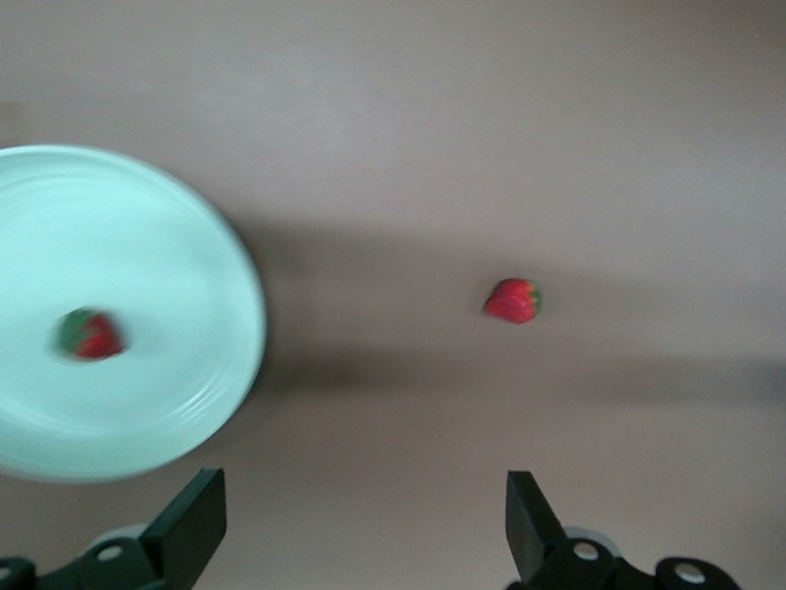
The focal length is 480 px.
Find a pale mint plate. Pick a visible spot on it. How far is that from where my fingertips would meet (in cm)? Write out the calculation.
Where the fingertips would meet: at (367, 480), depth ≈ 16.4 cm
Pale mint plate: at (147, 245), depth ≈ 28.4 cm
Forward = object depth − fingertip depth = 28.4 − 16.4 = 12.0 cm
Right of the fingertips ≈ -13.9 cm
Down from the fingertips ≈ -9.5 cm
Distance = √(forward² + right² + down²) = √(12.0² + (-13.9)² + (-9.5)²) = 20.7 cm
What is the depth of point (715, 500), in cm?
45.9
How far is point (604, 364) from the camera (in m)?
0.389
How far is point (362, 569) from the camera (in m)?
0.388
